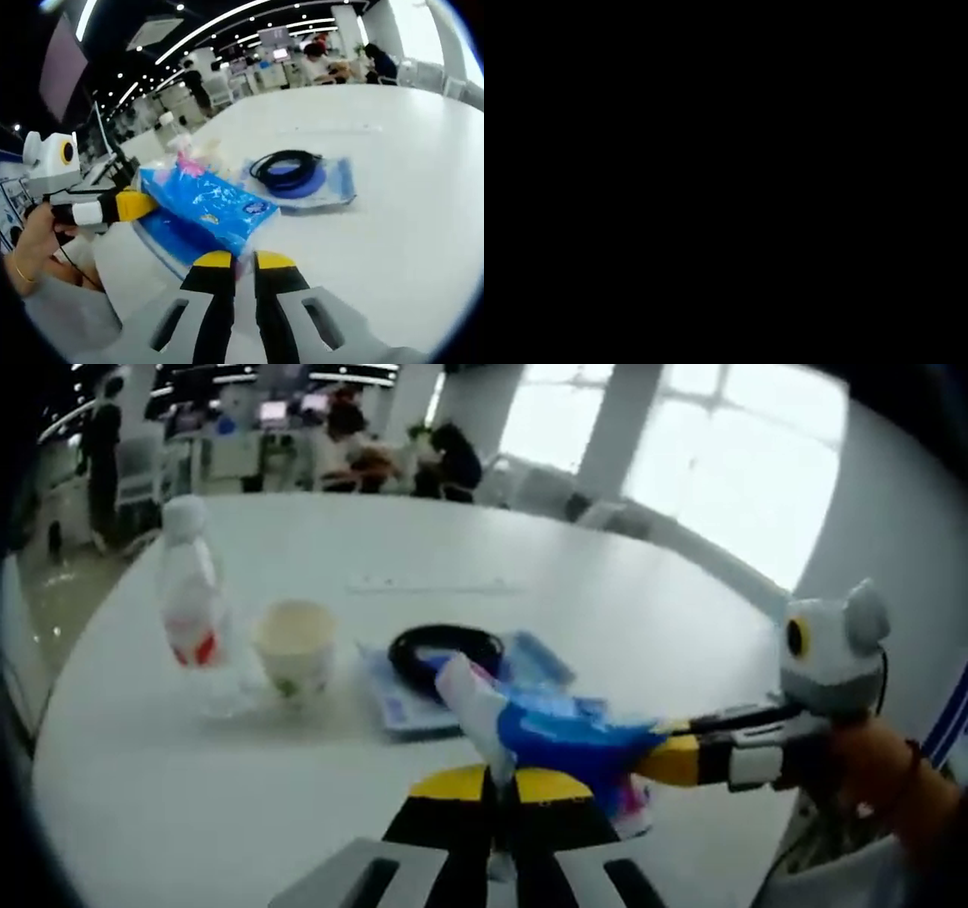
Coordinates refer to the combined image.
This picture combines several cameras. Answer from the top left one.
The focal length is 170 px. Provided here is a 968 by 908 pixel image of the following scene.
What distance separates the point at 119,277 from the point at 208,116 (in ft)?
11.718

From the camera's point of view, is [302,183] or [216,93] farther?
[216,93]

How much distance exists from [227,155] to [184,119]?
15.517ft

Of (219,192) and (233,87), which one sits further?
(233,87)

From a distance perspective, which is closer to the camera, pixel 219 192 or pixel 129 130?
pixel 219 192

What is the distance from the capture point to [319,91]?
66.2cm

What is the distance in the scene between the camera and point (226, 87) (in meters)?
2.461

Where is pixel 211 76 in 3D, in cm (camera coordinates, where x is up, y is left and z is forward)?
(182.2, 52.5, 241.8)

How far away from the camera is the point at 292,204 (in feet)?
0.754

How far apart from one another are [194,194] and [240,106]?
0.853 meters

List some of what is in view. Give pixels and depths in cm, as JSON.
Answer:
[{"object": "tissue pack", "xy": [204, 203], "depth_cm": 14.0}]

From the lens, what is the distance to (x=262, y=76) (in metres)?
3.880

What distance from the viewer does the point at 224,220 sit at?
0.126 m

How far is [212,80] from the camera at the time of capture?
7.965ft

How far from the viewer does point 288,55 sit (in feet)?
7.546

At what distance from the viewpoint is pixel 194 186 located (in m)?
0.152

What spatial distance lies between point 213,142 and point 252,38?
5.510 metres

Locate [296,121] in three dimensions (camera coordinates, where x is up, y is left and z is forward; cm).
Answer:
(18.5, -16.8, 46.2)
